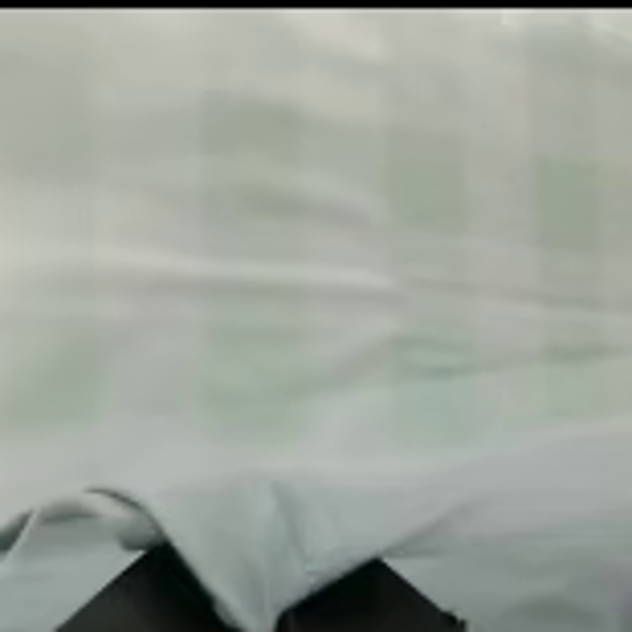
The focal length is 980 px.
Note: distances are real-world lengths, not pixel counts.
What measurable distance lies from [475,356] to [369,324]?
0.050 m

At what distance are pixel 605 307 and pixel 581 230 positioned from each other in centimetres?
3.4

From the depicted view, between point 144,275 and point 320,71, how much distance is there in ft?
0.334

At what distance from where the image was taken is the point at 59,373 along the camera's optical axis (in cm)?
28.2

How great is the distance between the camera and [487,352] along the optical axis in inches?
14.81

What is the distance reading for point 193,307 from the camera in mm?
310

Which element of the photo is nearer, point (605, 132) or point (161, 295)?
point (161, 295)

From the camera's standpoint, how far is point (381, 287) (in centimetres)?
35.2

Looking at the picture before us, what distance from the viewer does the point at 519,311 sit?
389 mm

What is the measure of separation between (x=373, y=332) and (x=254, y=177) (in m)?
0.069

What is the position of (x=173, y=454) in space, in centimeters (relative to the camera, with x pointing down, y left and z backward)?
(4.3, 4.4, -30.0)

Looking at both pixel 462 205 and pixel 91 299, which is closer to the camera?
pixel 91 299

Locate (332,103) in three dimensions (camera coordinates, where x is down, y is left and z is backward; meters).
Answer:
(-0.074, -0.006, -0.349)

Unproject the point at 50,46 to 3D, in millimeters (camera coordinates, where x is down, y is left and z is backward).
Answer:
(-80, 79, -293)

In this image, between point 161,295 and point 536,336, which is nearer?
point 161,295

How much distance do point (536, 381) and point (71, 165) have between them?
199 millimetres

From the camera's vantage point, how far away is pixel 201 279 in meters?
0.313

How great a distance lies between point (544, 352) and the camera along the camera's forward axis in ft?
1.290

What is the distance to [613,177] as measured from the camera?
42.8 centimetres

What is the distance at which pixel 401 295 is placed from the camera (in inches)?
14.06

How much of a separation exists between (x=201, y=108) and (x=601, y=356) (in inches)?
7.83
